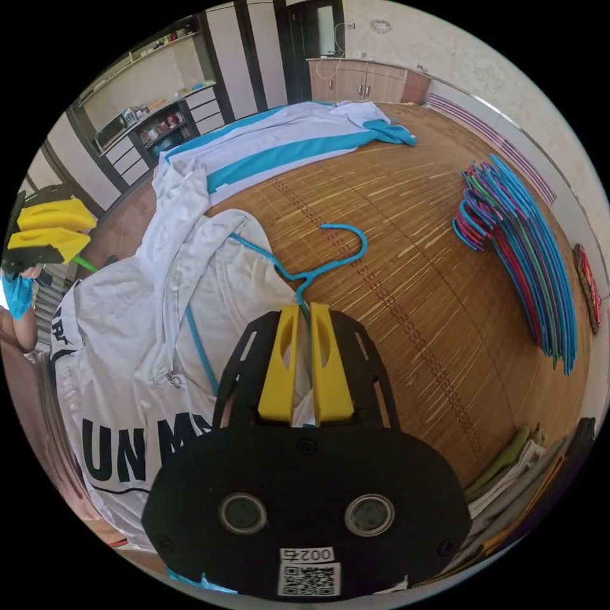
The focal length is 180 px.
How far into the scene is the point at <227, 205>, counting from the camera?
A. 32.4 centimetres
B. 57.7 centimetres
A. 32.4 centimetres
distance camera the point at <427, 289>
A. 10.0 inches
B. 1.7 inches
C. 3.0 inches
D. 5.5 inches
A. 10.0 inches
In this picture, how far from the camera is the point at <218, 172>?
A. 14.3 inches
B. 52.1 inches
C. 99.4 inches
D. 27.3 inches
A. 14.3 inches
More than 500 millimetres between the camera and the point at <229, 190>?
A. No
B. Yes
A. No
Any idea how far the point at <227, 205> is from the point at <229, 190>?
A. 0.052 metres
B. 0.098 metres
A. 0.052 metres
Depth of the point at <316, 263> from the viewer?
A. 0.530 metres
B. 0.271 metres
B. 0.271 metres
